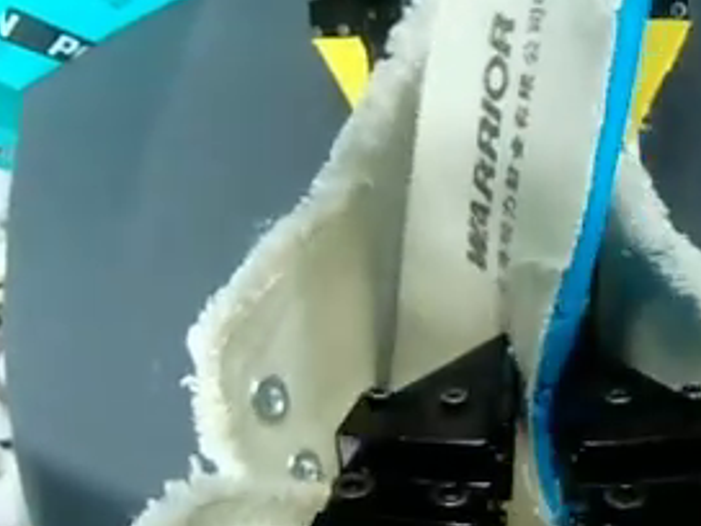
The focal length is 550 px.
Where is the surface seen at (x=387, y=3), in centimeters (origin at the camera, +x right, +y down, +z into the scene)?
(0.9, -8.0, 15.8)

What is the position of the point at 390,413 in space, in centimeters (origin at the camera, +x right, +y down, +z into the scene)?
(0.5, 2.5, 9.0)

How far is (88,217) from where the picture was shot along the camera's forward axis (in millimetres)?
302

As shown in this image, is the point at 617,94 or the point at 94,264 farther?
the point at 94,264

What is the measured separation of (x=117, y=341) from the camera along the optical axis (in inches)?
11.04

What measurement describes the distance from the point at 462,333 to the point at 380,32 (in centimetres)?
9.6

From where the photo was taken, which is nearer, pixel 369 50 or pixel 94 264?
pixel 369 50

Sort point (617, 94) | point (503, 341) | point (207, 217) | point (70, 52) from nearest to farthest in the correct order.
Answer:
point (617, 94), point (503, 341), point (207, 217), point (70, 52)

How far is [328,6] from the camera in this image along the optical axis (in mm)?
157

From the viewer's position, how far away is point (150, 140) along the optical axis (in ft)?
0.899

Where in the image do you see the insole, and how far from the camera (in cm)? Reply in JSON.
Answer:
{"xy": [506, 83], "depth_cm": 9.1}

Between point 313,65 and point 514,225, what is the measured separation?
0.501ft

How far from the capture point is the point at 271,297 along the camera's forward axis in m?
0.109

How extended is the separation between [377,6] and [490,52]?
0.253 feet

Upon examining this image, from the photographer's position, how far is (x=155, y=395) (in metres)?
0.261

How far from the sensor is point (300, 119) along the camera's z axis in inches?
8.70

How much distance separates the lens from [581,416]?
8.1cm

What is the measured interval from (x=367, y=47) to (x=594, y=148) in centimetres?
9.3
